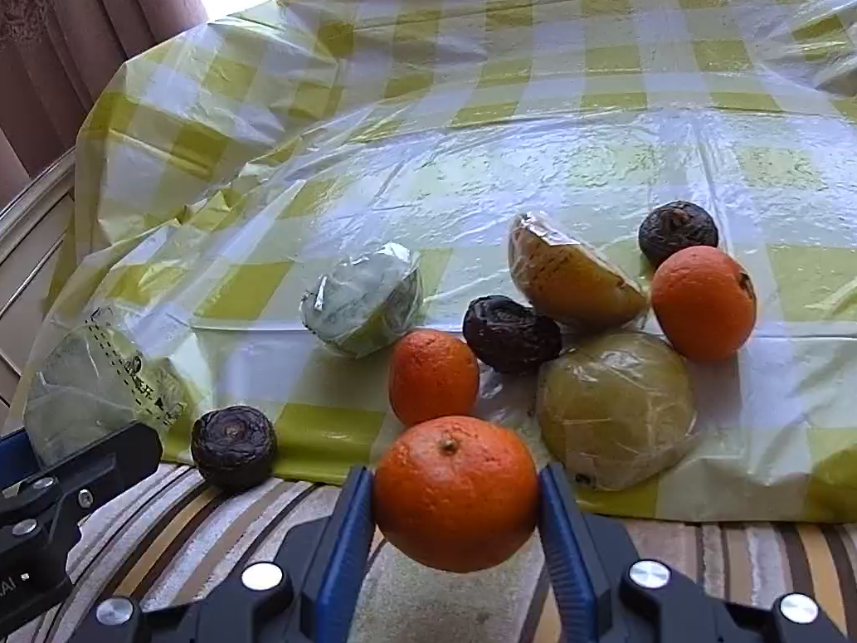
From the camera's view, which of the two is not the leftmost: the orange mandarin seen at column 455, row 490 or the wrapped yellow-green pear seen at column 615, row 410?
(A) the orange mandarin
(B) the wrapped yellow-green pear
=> (B) the wrapped yellow-green pear
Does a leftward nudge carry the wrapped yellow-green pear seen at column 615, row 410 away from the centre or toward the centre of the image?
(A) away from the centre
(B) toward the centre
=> (B) toward the centre
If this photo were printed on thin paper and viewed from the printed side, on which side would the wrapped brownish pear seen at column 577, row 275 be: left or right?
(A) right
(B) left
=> (A) right
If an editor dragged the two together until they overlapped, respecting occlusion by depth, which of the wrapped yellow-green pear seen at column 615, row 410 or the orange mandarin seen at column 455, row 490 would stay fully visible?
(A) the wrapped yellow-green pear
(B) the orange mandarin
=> (B) the orange mandarin
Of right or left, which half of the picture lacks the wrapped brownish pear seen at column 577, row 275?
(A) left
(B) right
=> (A) left
